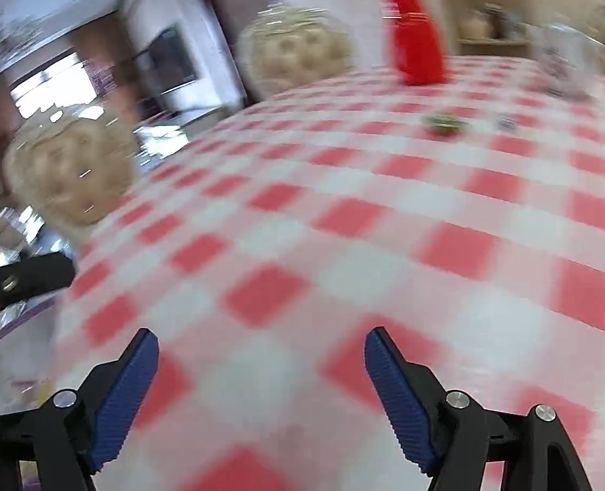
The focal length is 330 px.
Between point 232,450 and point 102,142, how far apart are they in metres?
1.246

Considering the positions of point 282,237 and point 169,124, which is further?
point 169,124

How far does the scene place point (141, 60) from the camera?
150.49 inches

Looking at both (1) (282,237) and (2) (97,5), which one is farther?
(2) (97,5)

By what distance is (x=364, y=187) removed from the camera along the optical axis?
0.353 metres

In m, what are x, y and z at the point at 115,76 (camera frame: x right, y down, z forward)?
(-2.871, -2.736, 4.099)

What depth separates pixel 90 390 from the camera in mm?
69

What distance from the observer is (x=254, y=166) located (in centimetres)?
49.2

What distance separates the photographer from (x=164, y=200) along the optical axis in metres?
0.490

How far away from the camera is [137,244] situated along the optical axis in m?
0.393

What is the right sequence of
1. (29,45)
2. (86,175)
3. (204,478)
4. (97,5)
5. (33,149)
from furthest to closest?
(97,5) > (29,45) > (86,175) > (33,149) > (204,478)

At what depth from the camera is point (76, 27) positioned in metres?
3.323

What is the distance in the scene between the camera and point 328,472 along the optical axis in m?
0.136

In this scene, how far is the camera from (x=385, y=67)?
0.958 m

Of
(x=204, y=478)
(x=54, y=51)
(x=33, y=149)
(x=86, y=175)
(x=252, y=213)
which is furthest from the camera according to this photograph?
(x=54, y=51)

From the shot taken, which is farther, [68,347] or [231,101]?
[231,101]

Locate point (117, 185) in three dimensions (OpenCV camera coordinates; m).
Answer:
(-0.702, -0.233, 1.103)

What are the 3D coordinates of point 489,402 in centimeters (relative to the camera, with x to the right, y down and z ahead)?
(10.3, 8.2, 14.1)

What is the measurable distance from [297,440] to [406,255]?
159mm

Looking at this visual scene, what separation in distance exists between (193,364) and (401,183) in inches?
10.56

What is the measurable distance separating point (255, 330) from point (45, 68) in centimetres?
570.6

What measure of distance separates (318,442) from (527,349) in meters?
0.132

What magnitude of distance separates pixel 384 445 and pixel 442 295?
10.9cm
